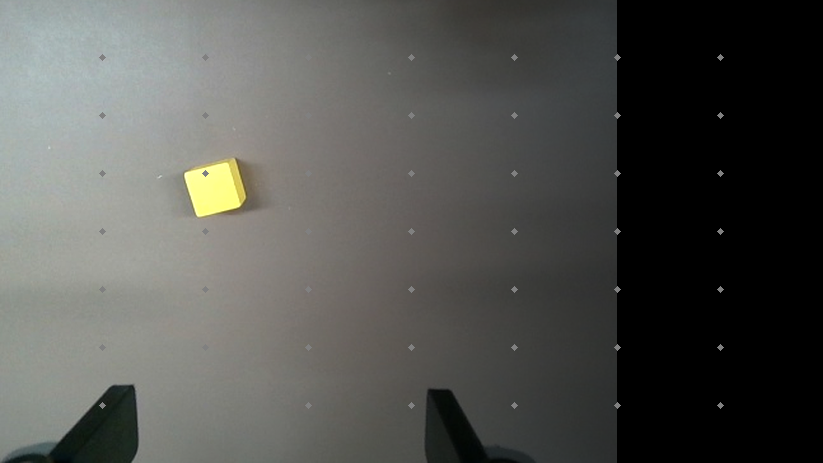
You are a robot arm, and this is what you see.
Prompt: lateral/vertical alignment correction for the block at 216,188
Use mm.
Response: 92 left, 53 up

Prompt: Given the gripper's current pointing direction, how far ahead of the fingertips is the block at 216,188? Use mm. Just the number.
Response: 362

